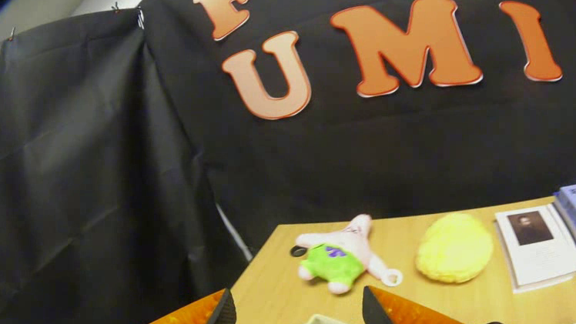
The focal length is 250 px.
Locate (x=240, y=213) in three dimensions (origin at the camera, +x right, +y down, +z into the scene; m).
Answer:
(-0.215, 0.263, 1.100)

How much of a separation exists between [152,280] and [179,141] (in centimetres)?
62.0

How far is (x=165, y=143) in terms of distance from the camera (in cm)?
90.7

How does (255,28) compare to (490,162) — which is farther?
(255,28)

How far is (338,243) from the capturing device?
496 millimetres

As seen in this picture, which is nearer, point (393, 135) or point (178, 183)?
point (393, 135)

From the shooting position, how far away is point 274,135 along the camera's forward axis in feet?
2.81

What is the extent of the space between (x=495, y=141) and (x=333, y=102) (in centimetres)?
50.0

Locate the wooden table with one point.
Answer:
(266, 298)

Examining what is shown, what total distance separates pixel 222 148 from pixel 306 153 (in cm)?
35.5

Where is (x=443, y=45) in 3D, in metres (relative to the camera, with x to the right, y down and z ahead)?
(0.393, -0.365, 0.498)

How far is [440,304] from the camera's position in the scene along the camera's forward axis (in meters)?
0.34

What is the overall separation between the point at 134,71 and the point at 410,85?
1.03 m

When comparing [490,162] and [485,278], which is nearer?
[485,278]

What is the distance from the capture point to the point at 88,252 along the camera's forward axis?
56.6 centimetres

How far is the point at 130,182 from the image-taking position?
773mm

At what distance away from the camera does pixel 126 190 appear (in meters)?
0.75

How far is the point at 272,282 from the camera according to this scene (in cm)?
60.7

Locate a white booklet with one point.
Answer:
[537,247]
